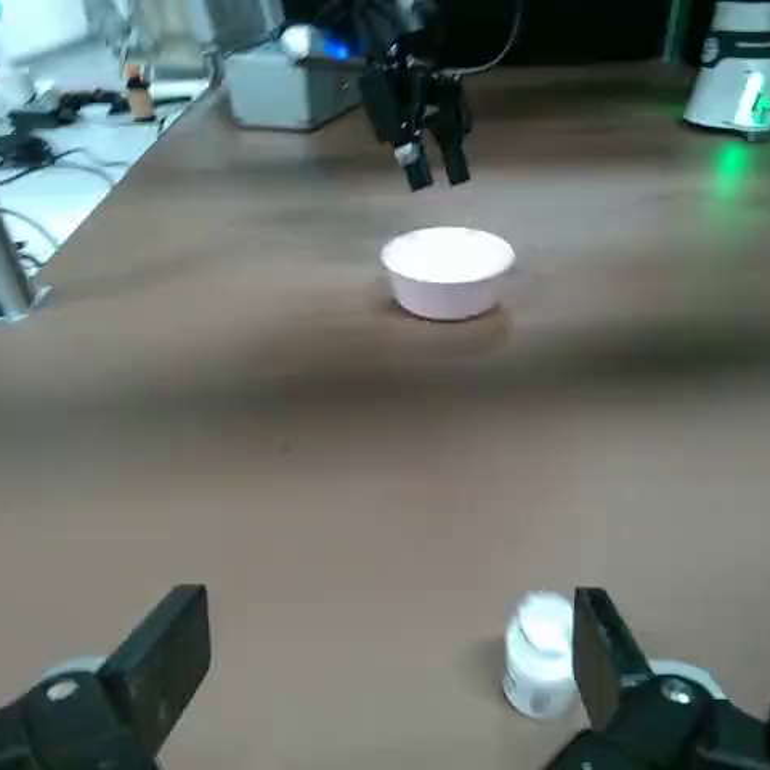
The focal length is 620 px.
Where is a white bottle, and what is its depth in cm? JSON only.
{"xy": [539, 682], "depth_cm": 26.2}
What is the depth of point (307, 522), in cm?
37.9
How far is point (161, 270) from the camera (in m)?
0.667
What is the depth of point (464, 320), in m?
0.568
